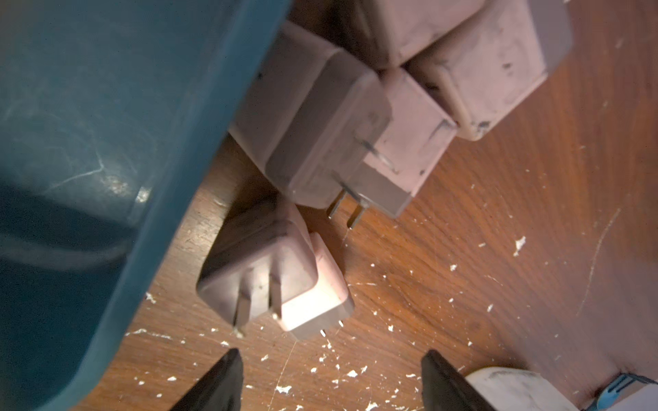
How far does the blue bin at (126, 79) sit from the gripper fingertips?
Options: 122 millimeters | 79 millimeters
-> 122 millimeters
